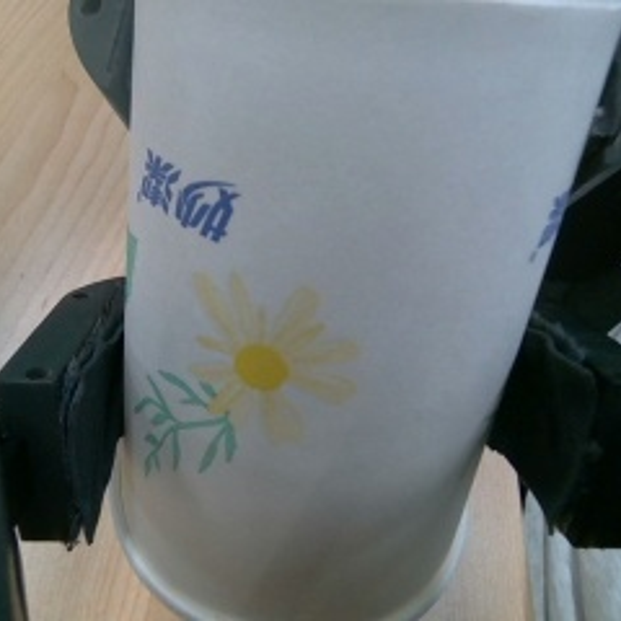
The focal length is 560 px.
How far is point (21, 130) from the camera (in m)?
0.29
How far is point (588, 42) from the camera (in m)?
0.05
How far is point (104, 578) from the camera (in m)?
0.18
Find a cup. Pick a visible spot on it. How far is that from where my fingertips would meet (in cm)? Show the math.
Where the fingertips would meet: pixel (293, 320), depth ≈ 11.2 cm
Cup: pixel (358, 135), depth ≈ 5.3 cm
Ahead = object depth - fingertip depth = 5.3 - 11.2 = -5.9 cm
Right of the fingertips ≈ 0.1 cm
Down from the fingertips ≈ -1.8 cm
Straight-line distance = sqrt(ahead^2 + right^2 + down^2) = sqrt((-5.9)^2 + 0.1^2 + (-1.8)^2) = 6.2 cm
